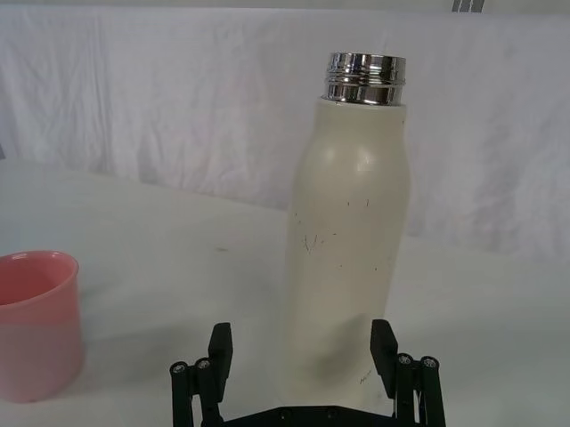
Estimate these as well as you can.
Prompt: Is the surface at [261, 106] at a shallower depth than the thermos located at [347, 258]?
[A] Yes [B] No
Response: B

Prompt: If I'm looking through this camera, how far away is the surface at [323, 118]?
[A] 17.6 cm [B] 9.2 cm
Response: A

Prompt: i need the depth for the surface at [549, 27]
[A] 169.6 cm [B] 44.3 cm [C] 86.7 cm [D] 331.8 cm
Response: B

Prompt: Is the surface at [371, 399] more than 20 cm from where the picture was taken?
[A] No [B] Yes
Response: B

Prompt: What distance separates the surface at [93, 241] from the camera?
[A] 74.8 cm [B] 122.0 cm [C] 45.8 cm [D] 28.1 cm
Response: C

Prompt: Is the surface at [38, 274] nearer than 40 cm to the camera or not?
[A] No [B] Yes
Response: B

